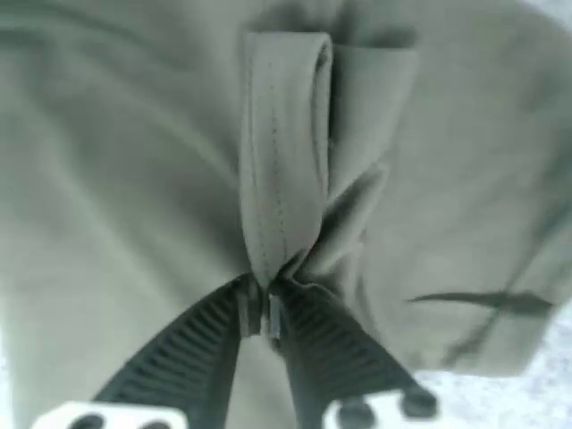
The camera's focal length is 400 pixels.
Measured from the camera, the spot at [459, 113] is 5 in away.
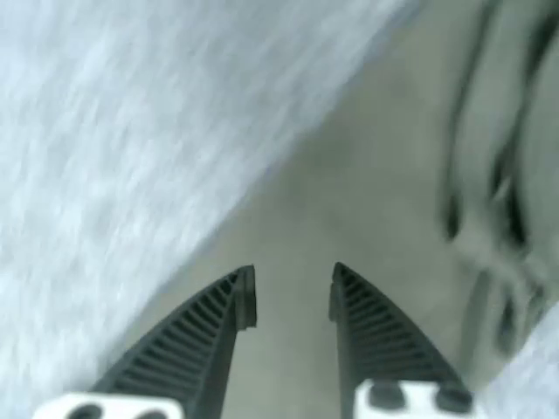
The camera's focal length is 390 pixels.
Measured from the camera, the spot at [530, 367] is 8 in away.
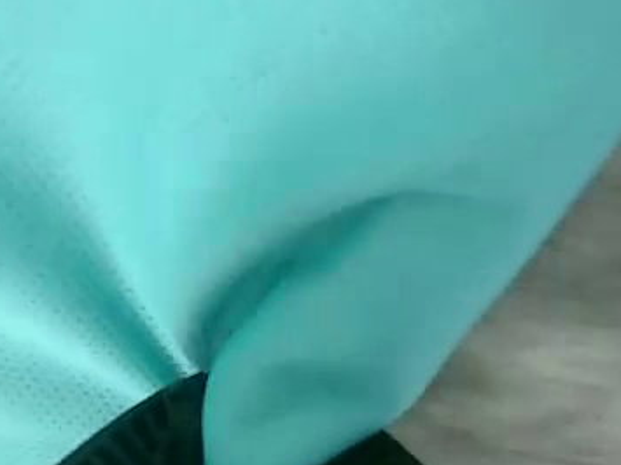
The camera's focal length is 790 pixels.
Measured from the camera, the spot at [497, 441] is 6 in away.
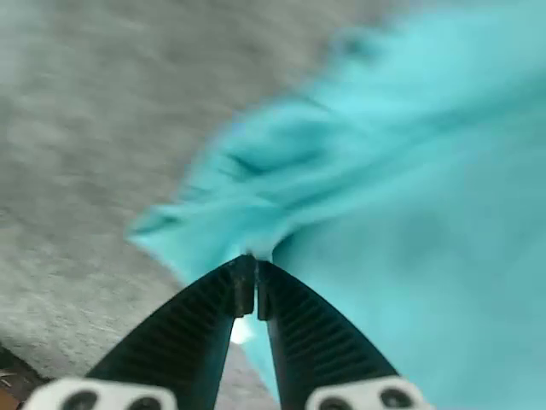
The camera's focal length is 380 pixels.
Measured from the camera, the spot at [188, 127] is 5 in away.
